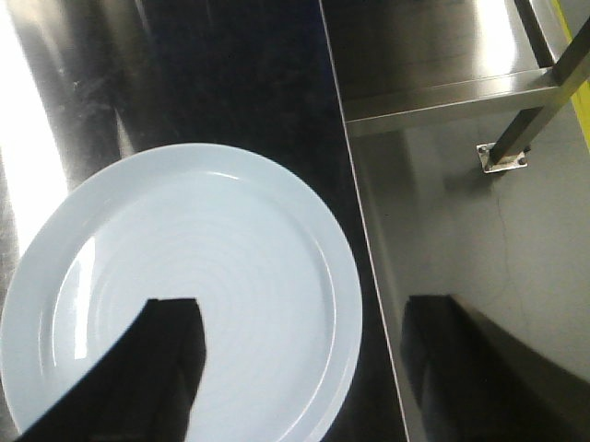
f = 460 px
**Question:** In this picture, how far from the camera is the steel frame leg at column 516, row 138?
**Answer:** 0.949 m.

**Question:** How far back from the lens is the point at column 311, row 92?
**Answer:** 0.292 m.

**Question:** From where this photo was taken, how far away is the point at column 240, row 212?
**Answer:** 0.261 m.

**Question:** Which of the point at column 572, row 45 and the point at column 30, row 107 is the camera farther from?
**Answer:** The point at column 572, row 45.

**Question:** Check whether the distance from the camera to the point at column 487, row 40 is below 1 m.
**Answer:** Yes.

**Question:** which of the point at column 357, row 256 and the point at column 47, row 52 does the camera see from farther away
**Answer:** The point at column 47, row 52.

